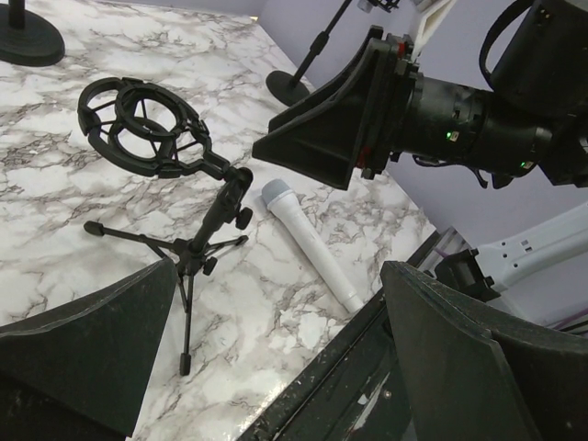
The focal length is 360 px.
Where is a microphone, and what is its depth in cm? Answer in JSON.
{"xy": [278, 197], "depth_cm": 54.1}
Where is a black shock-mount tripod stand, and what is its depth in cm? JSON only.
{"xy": [195, 253], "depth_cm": 37.8}
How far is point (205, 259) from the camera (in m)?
0.39
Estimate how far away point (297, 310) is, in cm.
49.4
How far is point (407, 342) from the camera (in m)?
0.12
